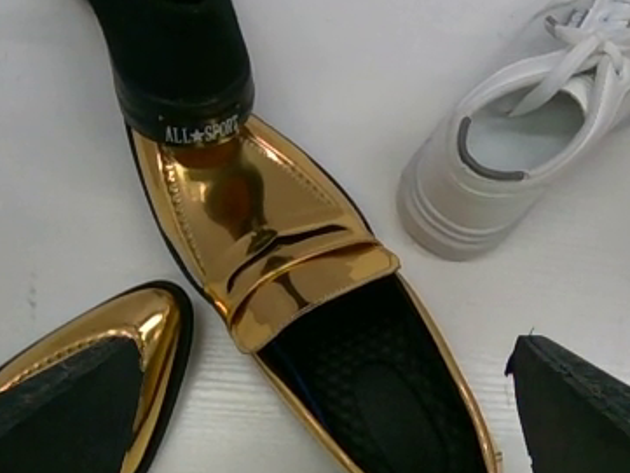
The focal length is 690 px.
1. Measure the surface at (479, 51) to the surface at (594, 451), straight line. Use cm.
36.7
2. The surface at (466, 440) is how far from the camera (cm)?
27.4
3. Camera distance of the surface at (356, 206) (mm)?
396
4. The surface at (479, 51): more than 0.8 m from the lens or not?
No.
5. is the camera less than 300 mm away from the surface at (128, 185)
No.
